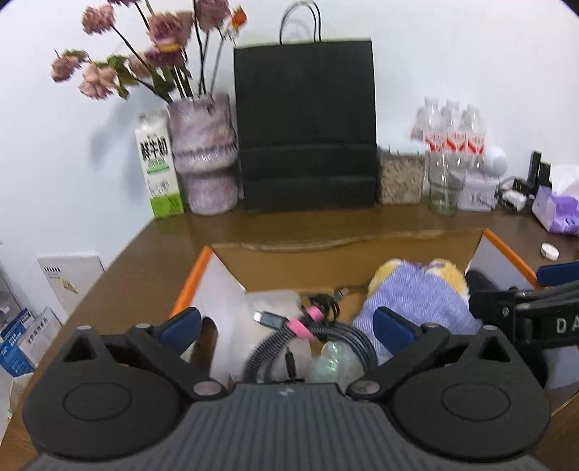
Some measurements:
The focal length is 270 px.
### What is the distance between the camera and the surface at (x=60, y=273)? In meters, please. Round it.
0.80

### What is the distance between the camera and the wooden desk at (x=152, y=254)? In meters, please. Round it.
0.42

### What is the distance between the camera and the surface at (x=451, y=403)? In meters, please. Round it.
0.05

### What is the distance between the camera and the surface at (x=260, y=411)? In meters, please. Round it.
0.05

